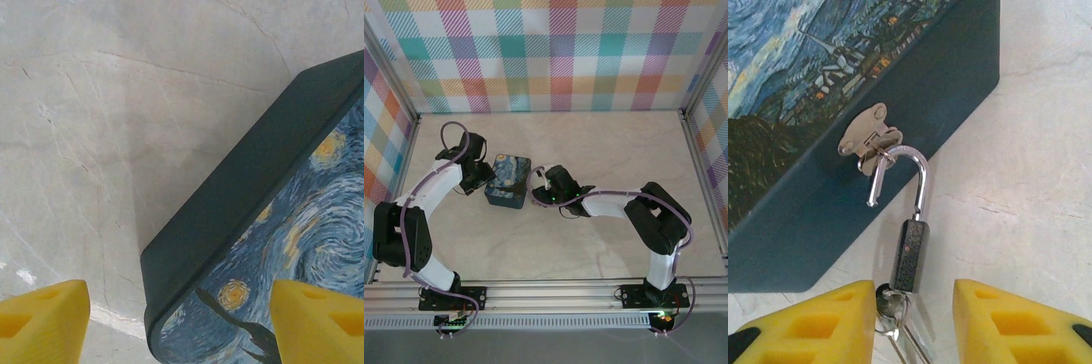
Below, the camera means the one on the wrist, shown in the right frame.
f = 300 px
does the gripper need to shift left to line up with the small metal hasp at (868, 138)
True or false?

True

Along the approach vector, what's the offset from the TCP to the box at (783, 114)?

Around 3.1 centimetres

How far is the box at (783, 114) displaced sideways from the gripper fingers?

4.3 centimetres left

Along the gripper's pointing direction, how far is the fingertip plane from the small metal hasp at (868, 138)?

Around 3.3 centimetres

